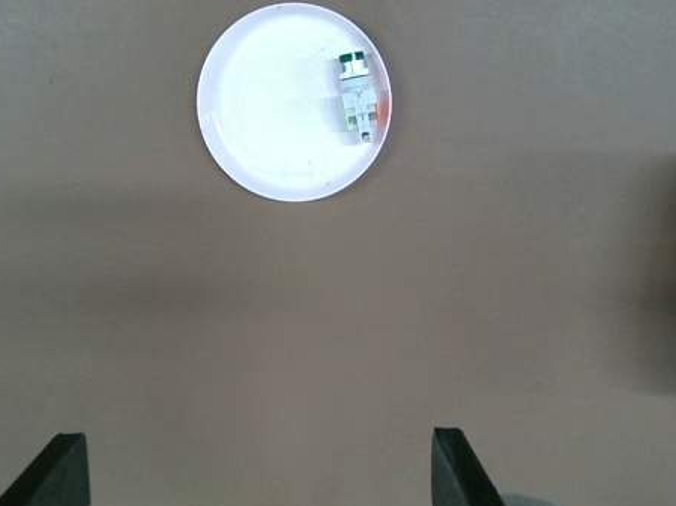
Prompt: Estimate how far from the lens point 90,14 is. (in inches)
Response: 21.2 inches

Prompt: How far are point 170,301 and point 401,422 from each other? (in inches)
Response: 11.3 inches

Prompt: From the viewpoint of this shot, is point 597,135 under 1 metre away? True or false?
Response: true

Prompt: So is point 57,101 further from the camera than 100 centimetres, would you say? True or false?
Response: false

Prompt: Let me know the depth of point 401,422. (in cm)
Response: 65.6 centimetres

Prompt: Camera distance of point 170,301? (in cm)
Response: 61.8 centimetres

